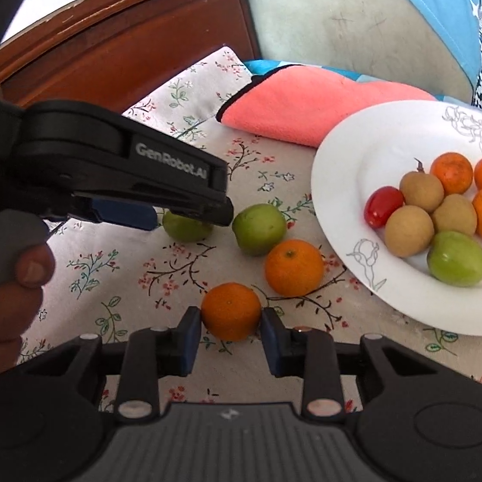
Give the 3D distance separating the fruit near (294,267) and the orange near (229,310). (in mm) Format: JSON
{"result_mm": 45}
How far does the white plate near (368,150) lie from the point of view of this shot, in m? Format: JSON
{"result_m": 0.218}
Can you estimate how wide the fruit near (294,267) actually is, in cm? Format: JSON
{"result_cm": 3.2}
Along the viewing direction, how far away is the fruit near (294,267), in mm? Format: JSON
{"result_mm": 162}
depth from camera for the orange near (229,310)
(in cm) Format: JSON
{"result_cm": 13.6}
